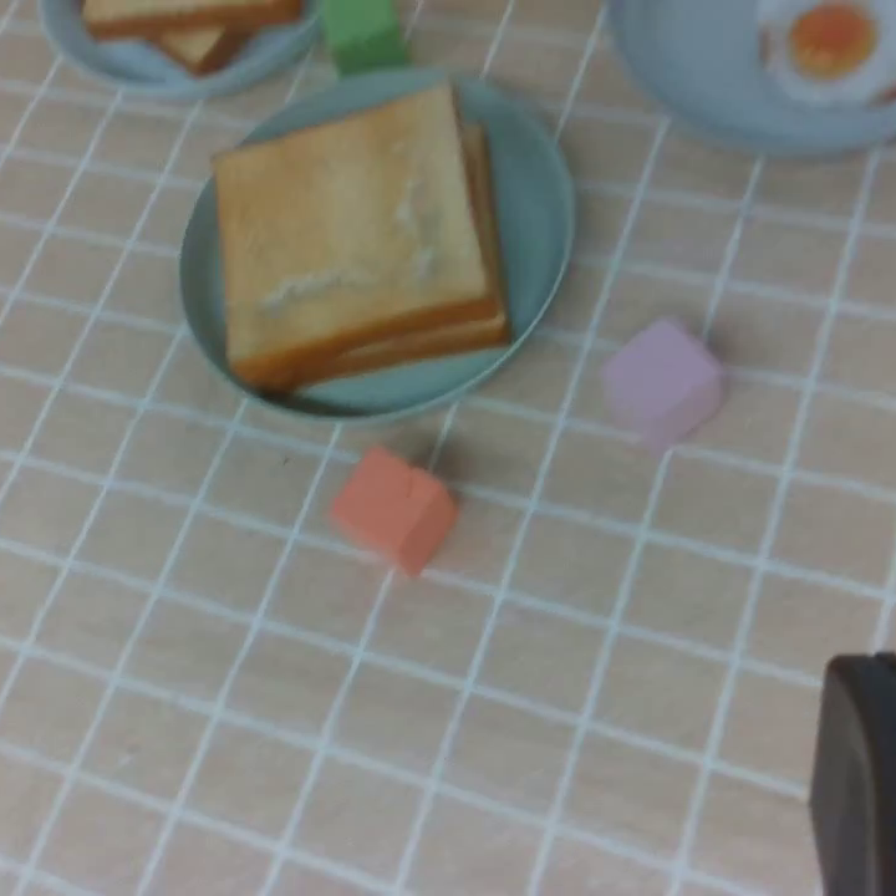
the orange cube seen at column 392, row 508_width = 1.8 in
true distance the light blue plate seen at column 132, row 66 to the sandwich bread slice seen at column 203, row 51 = 2.1 in
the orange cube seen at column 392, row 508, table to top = 1.3 in
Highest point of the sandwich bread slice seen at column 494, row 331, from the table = 0.8 in
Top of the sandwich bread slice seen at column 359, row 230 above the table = 1.9 in
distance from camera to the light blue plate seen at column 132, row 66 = 24.1 in
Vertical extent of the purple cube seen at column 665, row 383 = 1.3 in
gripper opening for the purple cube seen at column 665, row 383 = 1.8 in
